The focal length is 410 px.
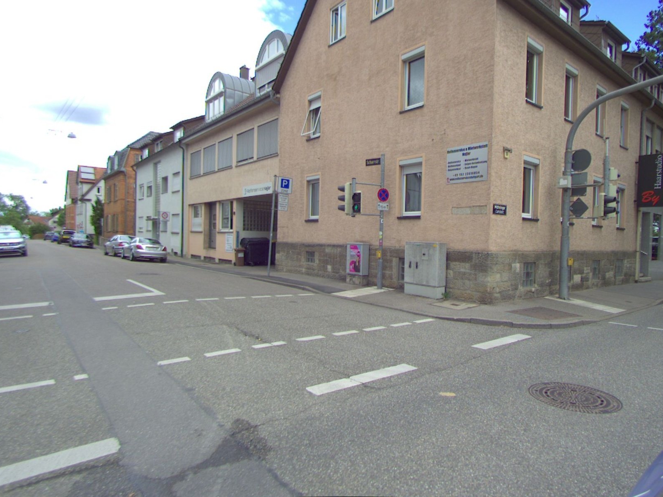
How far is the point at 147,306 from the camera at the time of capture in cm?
858

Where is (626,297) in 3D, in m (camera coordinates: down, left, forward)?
(1.41, -8.78, 11.92)

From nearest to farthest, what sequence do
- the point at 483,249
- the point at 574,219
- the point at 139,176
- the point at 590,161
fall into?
1. the point at 483,249
2. the point at 590,161
3. the point at 574,219
4. the point at 139,176

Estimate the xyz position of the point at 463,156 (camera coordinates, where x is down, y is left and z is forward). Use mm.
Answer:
(-2228, -3328, 10232)

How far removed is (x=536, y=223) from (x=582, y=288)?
3.68 meters

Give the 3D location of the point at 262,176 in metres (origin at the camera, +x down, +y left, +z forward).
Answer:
(-3.24, 3.20, 19.25)

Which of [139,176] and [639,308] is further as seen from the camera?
[139,176]

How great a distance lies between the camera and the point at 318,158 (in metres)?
15.2

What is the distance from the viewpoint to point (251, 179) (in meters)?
20.2

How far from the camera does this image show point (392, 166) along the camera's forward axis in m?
12.2

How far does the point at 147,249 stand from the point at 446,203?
1739 centimetres

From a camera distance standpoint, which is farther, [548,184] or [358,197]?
[358,197]

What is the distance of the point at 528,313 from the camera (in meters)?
8.64

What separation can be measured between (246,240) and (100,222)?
2844 centimetres

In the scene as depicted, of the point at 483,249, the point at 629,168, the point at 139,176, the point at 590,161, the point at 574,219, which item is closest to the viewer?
the point at 483,249

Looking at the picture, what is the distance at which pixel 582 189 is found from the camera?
10968 mm

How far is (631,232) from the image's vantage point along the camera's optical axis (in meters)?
15.7

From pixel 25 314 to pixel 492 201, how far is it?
9.93m

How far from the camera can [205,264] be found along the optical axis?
21515 mm

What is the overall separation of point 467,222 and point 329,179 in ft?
19.5

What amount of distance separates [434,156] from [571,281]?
593cm

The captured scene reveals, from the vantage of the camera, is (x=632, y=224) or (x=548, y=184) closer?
(x=548, y=184)

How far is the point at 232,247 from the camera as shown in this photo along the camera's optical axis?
22.1 m
